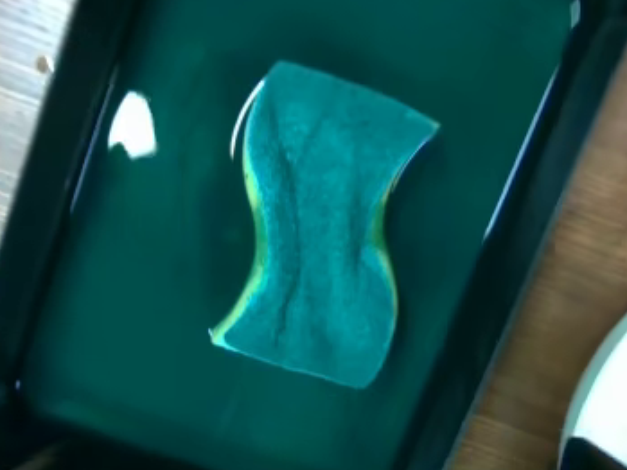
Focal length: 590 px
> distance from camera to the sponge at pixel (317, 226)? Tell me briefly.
About 8.7 in from the camera.
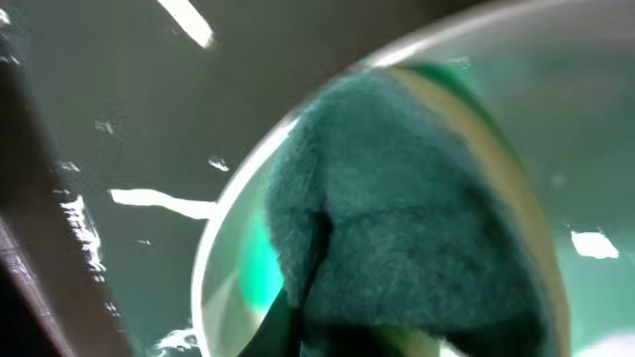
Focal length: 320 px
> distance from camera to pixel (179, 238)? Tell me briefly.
About 4.2 in from the camera.
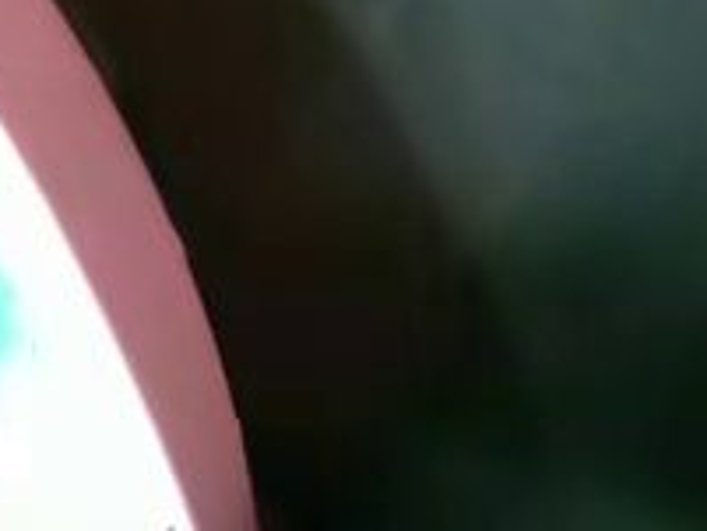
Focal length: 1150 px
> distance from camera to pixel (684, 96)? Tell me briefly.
About 2.8 in from the camera.
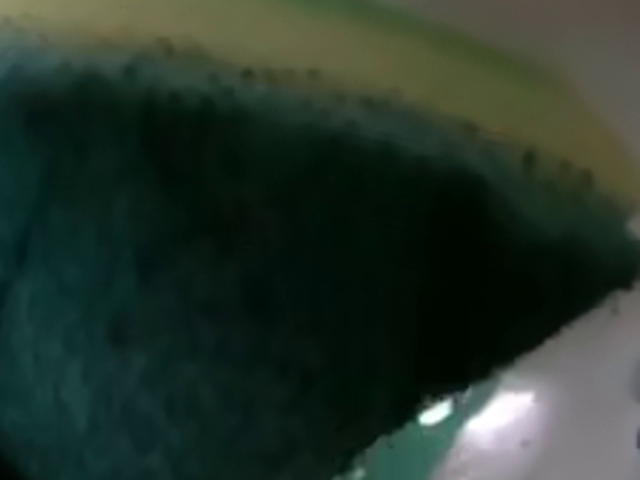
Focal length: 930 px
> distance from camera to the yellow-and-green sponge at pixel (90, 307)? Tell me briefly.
About 2.5 in from the camera.
